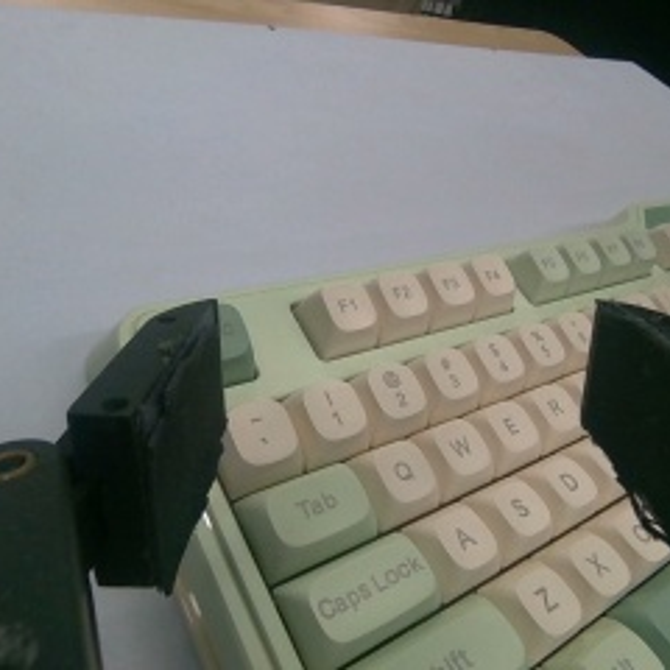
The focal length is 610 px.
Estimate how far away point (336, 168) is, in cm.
28.1
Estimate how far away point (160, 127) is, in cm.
26.0
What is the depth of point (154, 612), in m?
0.131
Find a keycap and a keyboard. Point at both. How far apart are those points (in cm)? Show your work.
Keycap: pixel (367, 593), depth ~ 11.7 cm
Keyboard: pixel (420, 537), depth ~ 13.0 cm
Gap in the image plane ~ 1.4 cm
Depth gap = 13.0 - 11.7 = 1.3 cm
Distance = sqrt(gap in the image plane**2 + depth gap**2) = sqrt(1.4**2 + 1.3**2) = 1.9 cm
